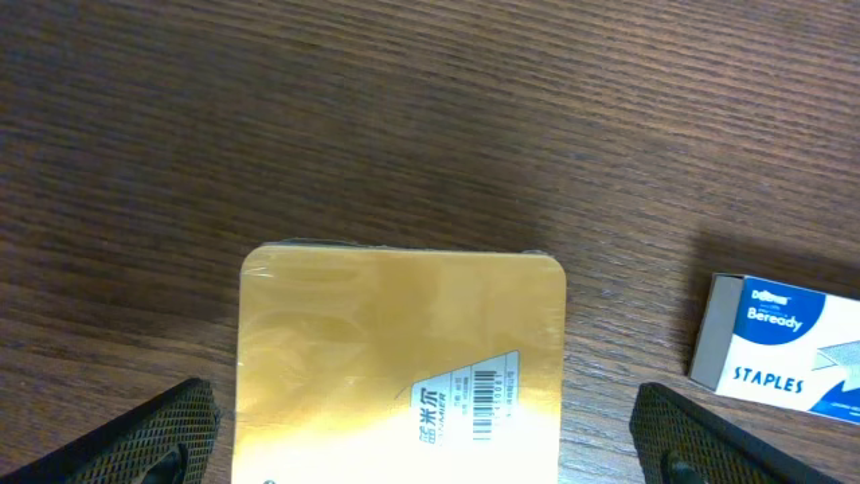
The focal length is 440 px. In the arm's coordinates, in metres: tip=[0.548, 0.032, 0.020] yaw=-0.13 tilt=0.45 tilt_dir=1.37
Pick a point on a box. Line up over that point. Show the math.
Box: at (777, 344)
Spot straight below the gripper: (424, 384)
Gap right in the picture: about 0.089 m
Gap up in the picture: about 0.010 m
Picture right, in the arm's axes = (cos(yaw), sin(yaw)) = (cos(-0.13), sin(-0.13)) = (0.992, -0.130)
Picture up, in the arm's axes = (-sin(yaw), cos(yaw)) = (0.130, 0.992)
Move = gap right * picture right + gap up * picture up = 0.089 * (0.992, -0.130) + 0.010 * (0.130, 0.992) = (0.090, -0.002) m
Goal = tip + move = (0.548, 0.032) + (0.090, -0.002) = (0.638, 0.030) m
Length of the move = sqrt(0.090^2 + (-0.002)^2) = 0.090 m
Lined up to begin with (within 0.02 m)? 0.090 >= 0.02, so no
